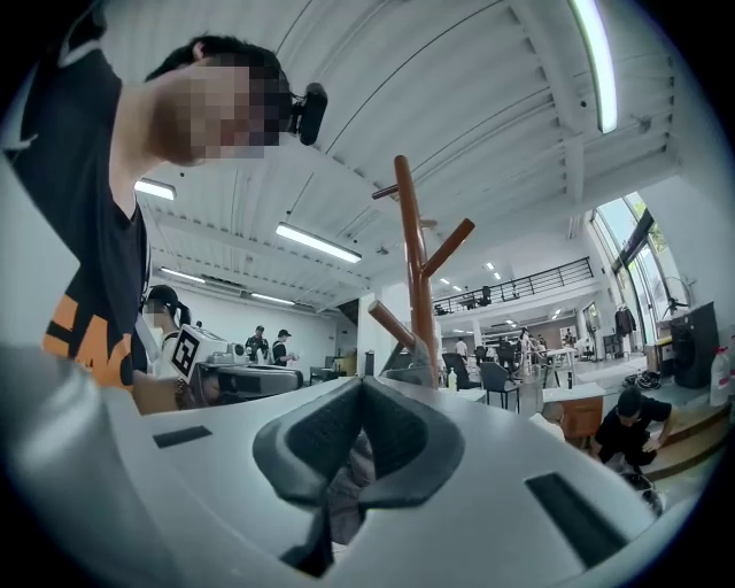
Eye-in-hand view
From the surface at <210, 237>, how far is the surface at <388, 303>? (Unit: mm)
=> approx 3582 mm
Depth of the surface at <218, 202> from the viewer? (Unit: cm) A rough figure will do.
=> 177 cm, roughly.
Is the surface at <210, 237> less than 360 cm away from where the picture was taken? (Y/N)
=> Y.
